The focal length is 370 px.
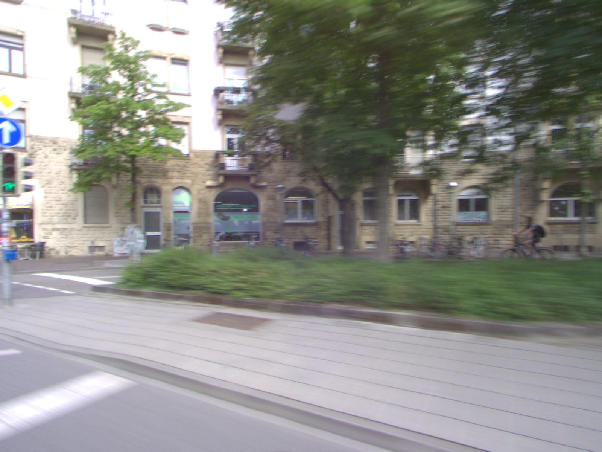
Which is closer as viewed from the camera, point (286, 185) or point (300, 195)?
point (286, 185)

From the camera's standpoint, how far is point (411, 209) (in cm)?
2360

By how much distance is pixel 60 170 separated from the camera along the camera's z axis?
720 inches

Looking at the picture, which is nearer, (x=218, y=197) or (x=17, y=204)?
(x=17, y=204)

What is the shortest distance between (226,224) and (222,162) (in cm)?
349

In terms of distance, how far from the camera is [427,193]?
22.8m

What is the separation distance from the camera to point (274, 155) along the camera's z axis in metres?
19.0

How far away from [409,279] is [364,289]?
97cm

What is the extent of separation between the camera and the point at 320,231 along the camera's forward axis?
2236 cm

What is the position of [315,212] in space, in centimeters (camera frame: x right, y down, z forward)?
(86, -78, 2264)

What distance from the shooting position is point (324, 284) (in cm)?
626

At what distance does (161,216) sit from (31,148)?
6.90 metres

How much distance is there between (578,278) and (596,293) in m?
0.79

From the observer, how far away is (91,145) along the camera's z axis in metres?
15.9

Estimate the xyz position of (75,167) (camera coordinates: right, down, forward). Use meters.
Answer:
(-11.27, -2.81, 17.87)

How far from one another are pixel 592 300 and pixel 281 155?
16.1 meters

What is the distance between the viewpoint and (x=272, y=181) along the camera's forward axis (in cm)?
2204

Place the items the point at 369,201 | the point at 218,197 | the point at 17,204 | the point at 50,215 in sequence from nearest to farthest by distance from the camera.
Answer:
the point at 17,204
the point at 50,215
the point at 369,201
the point at 218,197

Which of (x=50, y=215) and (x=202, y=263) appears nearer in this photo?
(x=202, y=263)

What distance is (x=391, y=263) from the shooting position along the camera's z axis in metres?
8.01

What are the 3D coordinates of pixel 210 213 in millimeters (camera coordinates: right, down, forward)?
(-5294, -709, 21236)

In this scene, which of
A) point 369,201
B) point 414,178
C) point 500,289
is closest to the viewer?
point 500,289

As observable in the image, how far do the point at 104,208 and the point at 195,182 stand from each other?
5056 mm
